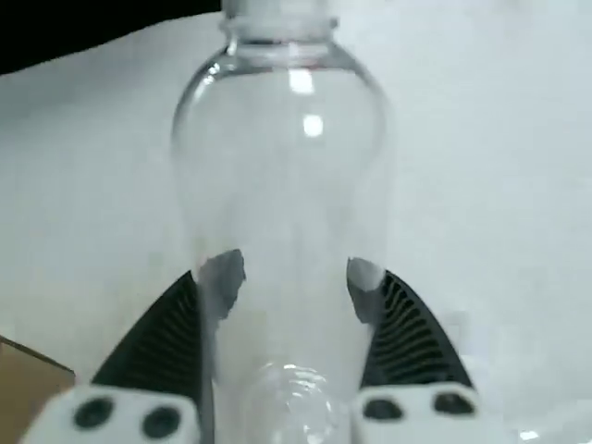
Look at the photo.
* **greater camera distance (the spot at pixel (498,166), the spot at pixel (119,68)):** The spot at pixel (119,68).
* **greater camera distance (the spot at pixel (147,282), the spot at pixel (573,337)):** The spot at pixel (147,282).
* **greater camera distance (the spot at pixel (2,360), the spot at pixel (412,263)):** The spot at pixel (412,263).
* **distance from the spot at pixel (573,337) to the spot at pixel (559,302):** 1.5 cm.
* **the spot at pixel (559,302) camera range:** 18.2 cm.
